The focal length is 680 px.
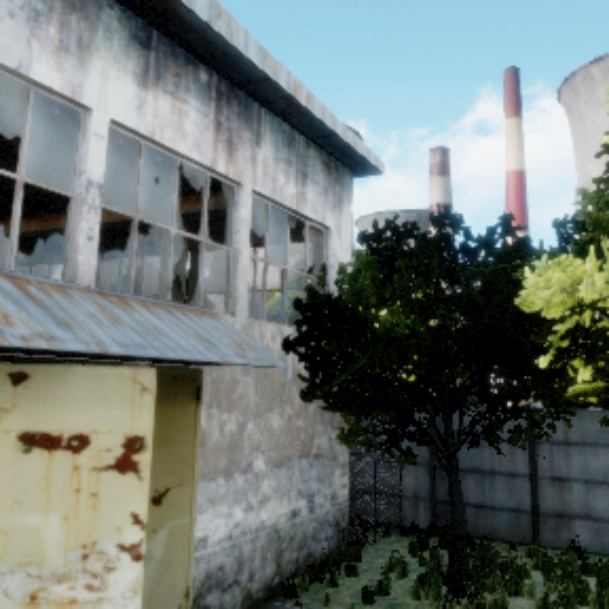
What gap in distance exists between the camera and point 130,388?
7232 mm

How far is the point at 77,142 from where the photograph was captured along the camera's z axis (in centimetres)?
960

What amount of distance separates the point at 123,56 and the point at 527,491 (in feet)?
51.8

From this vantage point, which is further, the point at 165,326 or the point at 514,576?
the point at 514,576

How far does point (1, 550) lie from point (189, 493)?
15.6 ft

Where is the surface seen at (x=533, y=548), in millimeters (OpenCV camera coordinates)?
(5776, 6062, 17896)

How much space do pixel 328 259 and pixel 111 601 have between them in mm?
10923

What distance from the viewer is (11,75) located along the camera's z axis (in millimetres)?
8558

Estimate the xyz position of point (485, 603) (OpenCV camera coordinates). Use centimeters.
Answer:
(327, 537, 1296)

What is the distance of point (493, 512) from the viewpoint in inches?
783

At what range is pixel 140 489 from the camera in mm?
7143

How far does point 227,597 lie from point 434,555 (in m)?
5.98

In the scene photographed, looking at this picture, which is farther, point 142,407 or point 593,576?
point 593,576

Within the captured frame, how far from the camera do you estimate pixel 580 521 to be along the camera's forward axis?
1887cm

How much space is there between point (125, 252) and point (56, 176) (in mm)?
3443

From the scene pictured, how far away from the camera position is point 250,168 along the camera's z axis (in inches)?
532

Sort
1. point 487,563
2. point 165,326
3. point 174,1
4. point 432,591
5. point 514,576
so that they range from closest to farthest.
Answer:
point 165,326 < point 174,1 < point 432,591 < point 514,576 < point 487,563

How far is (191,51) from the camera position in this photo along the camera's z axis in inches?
472

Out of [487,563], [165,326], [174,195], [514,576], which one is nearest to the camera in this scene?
[165,326]

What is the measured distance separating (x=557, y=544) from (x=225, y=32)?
1583 cm

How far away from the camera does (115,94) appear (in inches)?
396

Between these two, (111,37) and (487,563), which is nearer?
(111,37)

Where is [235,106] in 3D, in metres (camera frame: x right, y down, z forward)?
(-1.38, -3.98, 13.07)
